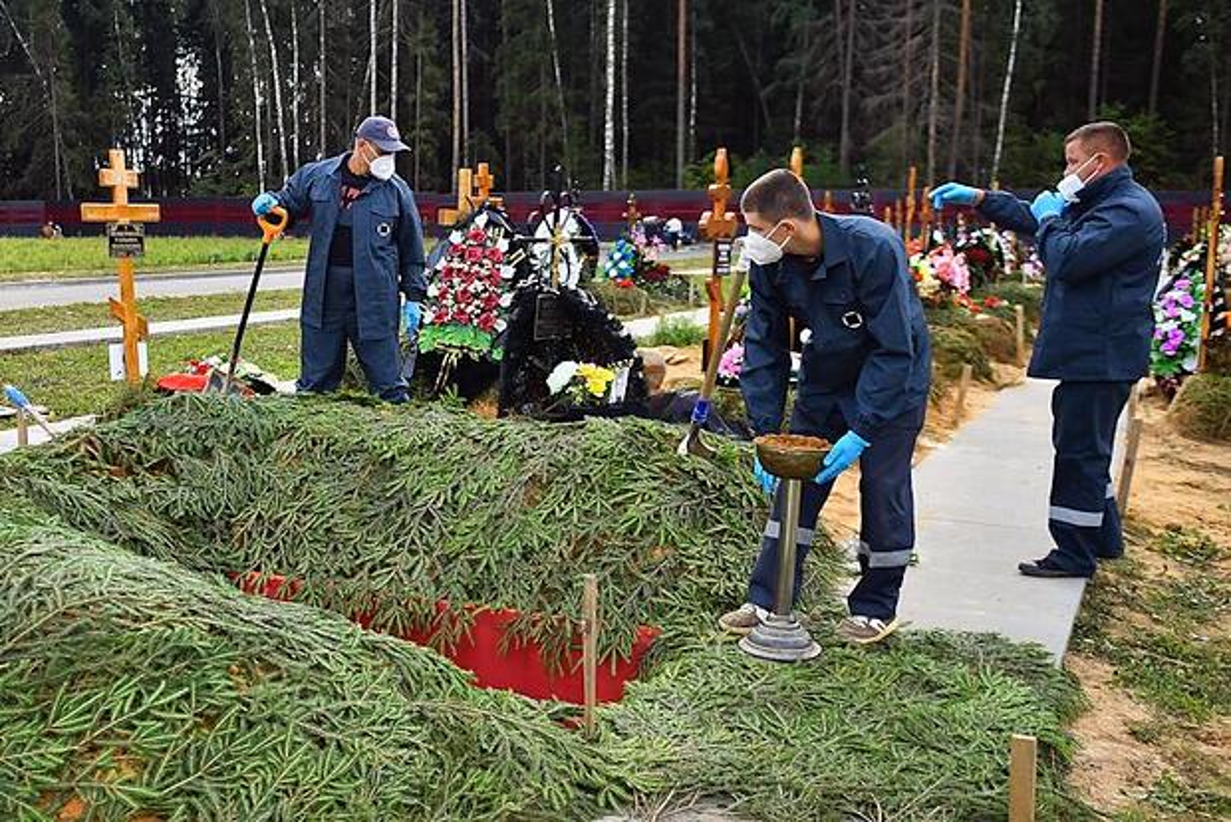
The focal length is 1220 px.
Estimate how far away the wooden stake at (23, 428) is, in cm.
525.0
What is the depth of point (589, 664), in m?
2.918
